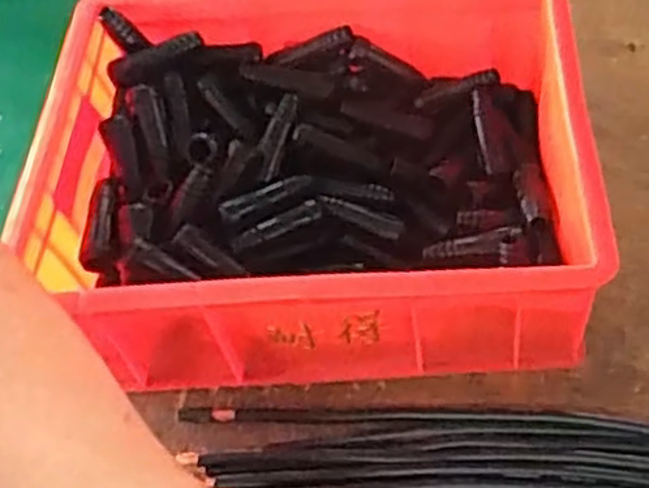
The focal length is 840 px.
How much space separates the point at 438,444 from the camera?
0.61 metres

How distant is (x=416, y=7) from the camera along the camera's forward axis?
27.18 inches

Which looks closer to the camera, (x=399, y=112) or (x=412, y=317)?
(x=412, y=317)

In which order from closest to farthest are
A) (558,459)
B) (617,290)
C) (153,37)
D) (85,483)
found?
(85,483), (558,459), (617,290), (153,37)

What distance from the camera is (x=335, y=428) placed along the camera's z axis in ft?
2.10

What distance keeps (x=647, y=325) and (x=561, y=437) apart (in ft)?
0.40

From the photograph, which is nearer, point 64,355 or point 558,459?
point 64,355

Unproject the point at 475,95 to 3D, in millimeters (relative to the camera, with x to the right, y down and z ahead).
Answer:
(126, -125, 694)

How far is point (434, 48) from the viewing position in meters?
0.72

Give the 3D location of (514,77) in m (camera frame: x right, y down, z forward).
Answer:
(0.166, -0.146, 0.719)

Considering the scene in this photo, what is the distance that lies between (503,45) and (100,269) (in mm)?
368

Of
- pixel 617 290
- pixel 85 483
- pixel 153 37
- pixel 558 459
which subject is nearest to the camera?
pixel 85 483

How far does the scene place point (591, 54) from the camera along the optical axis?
2.696ft

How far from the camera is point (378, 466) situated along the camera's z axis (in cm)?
60.8

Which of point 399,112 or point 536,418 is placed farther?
point 399,112

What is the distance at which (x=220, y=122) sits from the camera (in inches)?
28.47

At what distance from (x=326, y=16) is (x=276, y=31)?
0.05 meters

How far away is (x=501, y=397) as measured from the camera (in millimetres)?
633

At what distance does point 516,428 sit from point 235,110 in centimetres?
34.6

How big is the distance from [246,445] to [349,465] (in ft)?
0.26

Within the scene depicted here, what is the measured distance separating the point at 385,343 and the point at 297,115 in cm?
20.2

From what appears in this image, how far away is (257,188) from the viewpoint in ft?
2.21

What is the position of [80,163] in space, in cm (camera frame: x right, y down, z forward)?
(-18.6, -6.4, 68.7)
